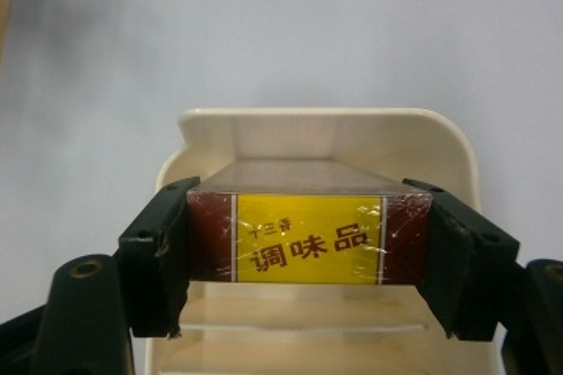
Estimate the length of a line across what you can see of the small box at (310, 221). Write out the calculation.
Physical span ≈ 5.7 cm
Edge pixels: (190, 221), (427, 221)
Span in pixels = 427 - 190 = 237 px
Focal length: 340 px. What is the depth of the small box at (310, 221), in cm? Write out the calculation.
Depth = focal length × physical span / span in pixels = 340 × 5.7 / 237 = 8.2 cm
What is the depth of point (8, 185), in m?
0.233
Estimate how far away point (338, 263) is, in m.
0.083
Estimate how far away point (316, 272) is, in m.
0.083
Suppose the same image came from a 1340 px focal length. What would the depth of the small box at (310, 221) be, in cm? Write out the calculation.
Depth = focal length × physical span / span in pixels = 1340 × 5.7 / 237 = 32.2 cm
